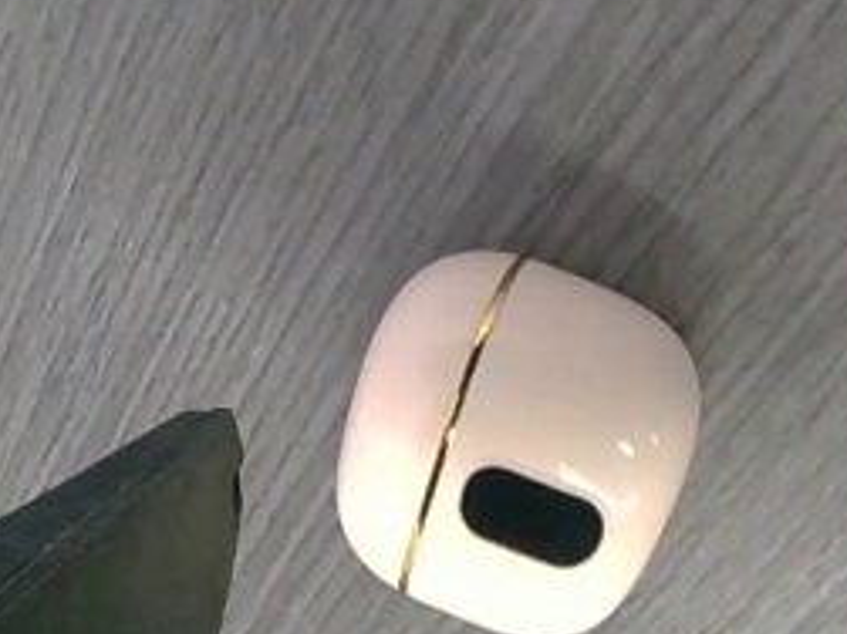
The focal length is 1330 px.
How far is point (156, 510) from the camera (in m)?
0.120
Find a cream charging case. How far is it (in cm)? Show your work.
Location: (524, 413)
Endpoints: (358, 389), (672, 503)
Apparent span = √((672 - 358)² + (503 - 389)²) = 334 px
True span ≈ 4.3 cm
Depth = focal length × true span / apparent span = 1330 × 4.3 / 334 = 17.1 cm
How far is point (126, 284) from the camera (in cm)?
19.9
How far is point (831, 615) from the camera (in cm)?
19.3
